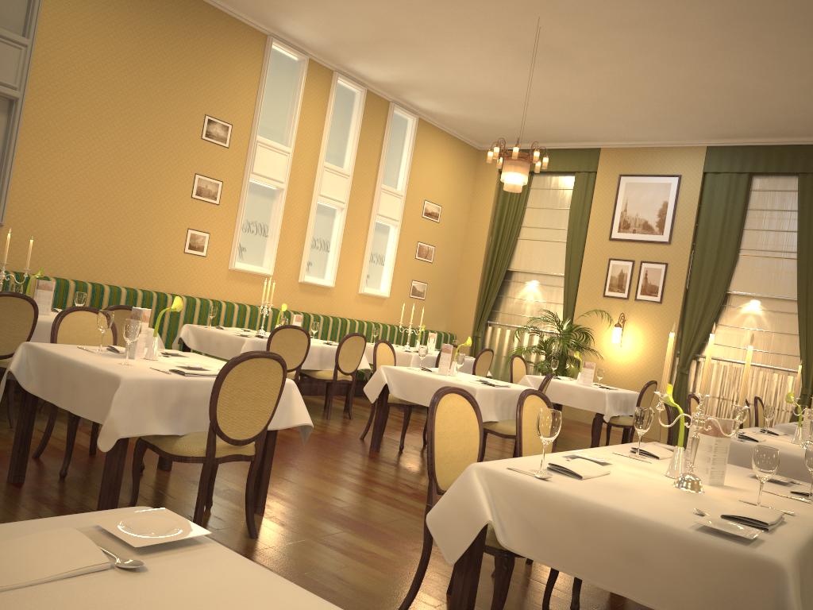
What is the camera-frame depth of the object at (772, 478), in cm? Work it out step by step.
Opposite edges: (750, 474), (794, 483)
Physical size across the line of sight ~ 20.4 cm
Size in pixels = sqrt((794 - 750)**2 + (483 - 474)**2) = 45 px
Focal length ~ 700 px
Depth = focal length * physical size / size in pixels = 700 * 20.4 / 45 = 317.3 cm
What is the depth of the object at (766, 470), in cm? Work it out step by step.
Opposite edges: (760, 445), (760, 505)
Physical size across the line of sight ~ 21.3 cm
Size in pixels = 505 - 445 = 60 px
Depth = focal length * physical size / size in pixels = 700 * 21.3 / 60 = 248.5 cm
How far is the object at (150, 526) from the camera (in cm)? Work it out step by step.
Opposite edges: (91, 518), (209, 532)
Physical size across the line of sight ~ 22.0 cm
Size in pixels = sqrt((209 - 91)**2 + (532 - 518)**2) = 119 px
Depth = focal length * physical size / size in pixels = 700 * 22.0 / 119 = 129.4 cm
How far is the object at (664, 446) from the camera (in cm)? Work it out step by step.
Opposite edges: (649, 443), (675, 449)
Physical size across the line of sight ~ 13.8 cm
Size in pixels = sqrt((675 - 649)**2 + (449 - 443)**2) = 27 px
Depth = focal length * physical size / size in pixels = 700 * 13.8 / 27 = 357.8 cm
